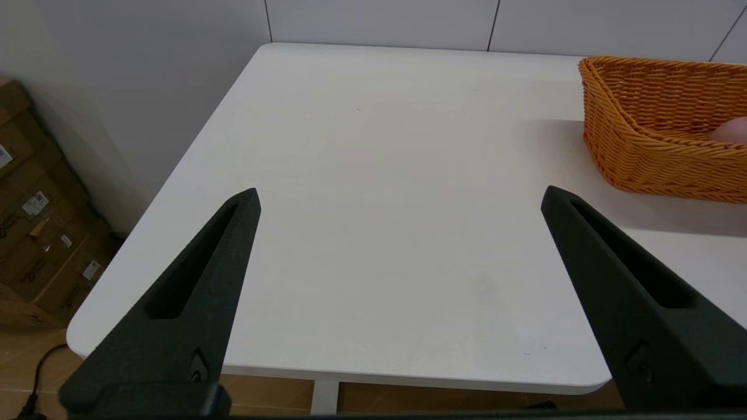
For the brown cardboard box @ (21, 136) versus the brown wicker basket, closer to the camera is the brown wicker basket.
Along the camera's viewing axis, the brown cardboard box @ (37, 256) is 96.0 centimetres out.
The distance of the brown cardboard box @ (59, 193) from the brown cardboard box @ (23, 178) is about 9.4 centimetres.
